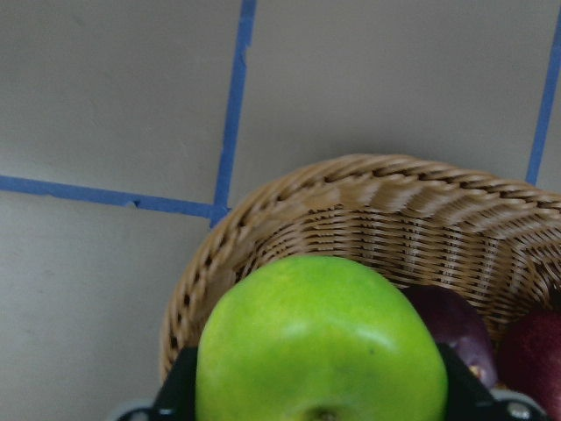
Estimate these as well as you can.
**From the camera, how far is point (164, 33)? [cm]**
27.3

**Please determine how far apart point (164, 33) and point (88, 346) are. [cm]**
22.7

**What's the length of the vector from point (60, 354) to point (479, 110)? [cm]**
35.8

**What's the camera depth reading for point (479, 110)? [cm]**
30.8

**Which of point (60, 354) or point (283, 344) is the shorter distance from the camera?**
point (283, 344)

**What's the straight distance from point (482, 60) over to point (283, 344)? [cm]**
28.2

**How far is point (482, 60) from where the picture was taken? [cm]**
30.3

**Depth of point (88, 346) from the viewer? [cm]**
29.5

